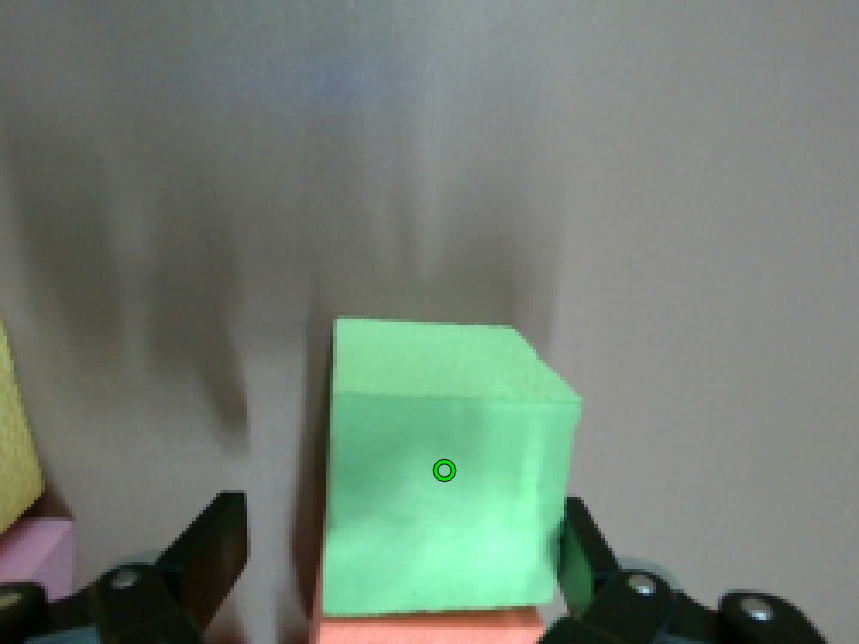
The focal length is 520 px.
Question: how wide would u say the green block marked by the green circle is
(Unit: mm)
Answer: roughly 59 millimeters

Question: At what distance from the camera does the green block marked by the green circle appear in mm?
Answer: About 123 millimeters from the camera.

